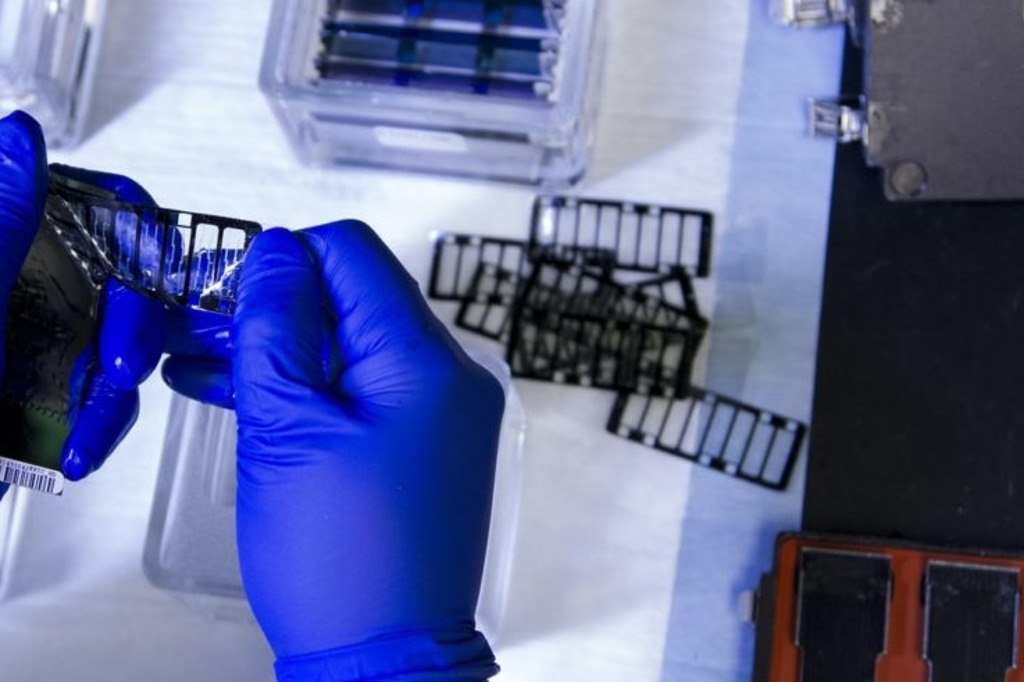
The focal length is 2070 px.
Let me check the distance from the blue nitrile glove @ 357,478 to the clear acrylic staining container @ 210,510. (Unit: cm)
11.3 centimetres
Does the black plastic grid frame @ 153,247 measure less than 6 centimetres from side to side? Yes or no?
Yes
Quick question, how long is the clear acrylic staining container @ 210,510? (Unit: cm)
12.8 centimetres
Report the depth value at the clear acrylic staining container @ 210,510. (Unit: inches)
28.7 inches
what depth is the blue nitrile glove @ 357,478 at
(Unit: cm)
63.2 centimetres
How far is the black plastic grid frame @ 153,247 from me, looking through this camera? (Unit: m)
0.663 metres
